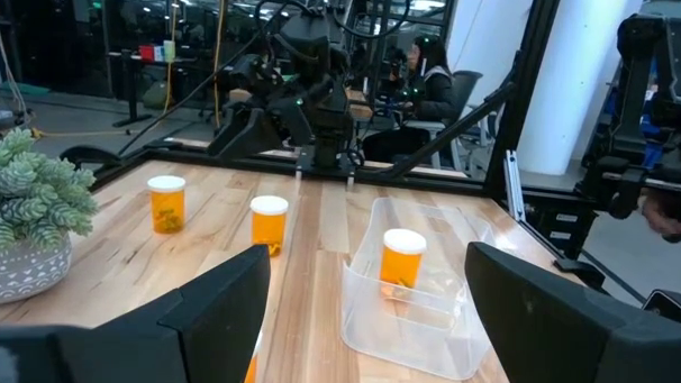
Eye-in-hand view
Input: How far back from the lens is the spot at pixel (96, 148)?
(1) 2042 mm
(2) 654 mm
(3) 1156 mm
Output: (2)
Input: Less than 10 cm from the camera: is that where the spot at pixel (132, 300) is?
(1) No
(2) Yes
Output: (1)
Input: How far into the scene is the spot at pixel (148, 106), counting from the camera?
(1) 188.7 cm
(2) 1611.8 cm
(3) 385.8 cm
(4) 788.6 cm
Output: (3)
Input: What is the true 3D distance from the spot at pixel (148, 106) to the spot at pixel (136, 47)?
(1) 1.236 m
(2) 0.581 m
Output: (2)
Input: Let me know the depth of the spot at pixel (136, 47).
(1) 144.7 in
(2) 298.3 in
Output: (1)
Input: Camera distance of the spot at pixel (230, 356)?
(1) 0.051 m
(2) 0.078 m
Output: (2)
